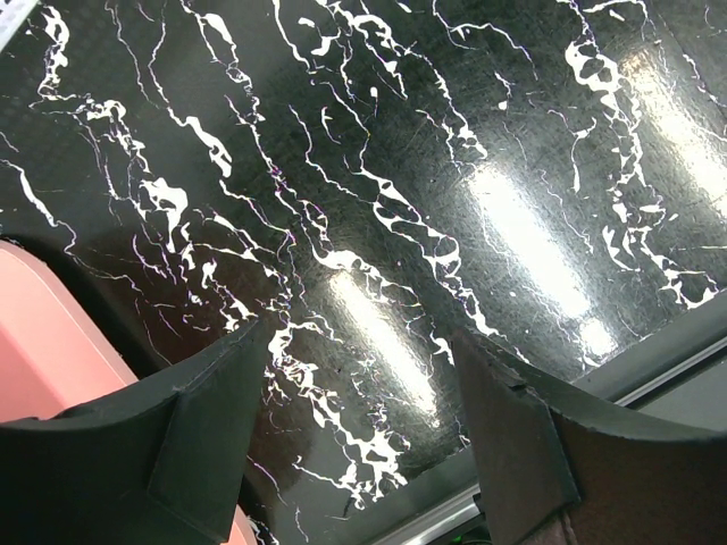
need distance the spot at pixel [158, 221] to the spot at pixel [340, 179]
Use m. 0.145 m
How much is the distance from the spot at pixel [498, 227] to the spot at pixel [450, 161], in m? 0.058 m
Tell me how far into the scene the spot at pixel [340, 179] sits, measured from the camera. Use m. 0.323 m
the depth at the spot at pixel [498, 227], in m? 0.318 m
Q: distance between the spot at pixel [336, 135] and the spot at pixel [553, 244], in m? 0.174 m
